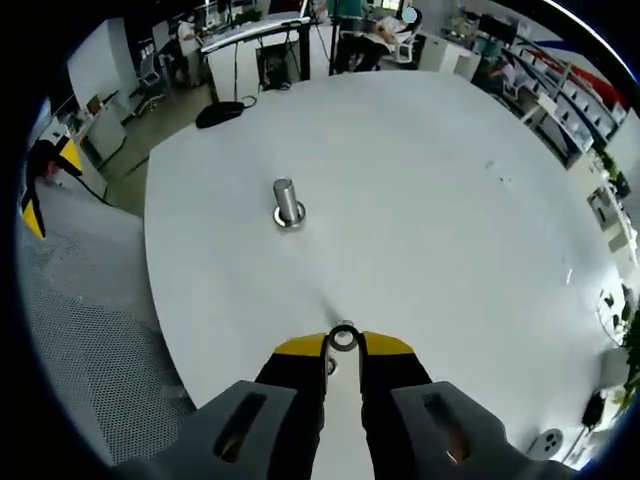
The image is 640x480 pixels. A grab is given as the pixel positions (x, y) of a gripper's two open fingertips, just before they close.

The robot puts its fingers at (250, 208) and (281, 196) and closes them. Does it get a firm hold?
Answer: No

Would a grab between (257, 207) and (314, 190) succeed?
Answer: Yes

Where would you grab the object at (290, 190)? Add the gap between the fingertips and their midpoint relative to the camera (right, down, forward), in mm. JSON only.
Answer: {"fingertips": [[271, 208], [303, 197]], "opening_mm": 35, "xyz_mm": [-49, -37, 208]}

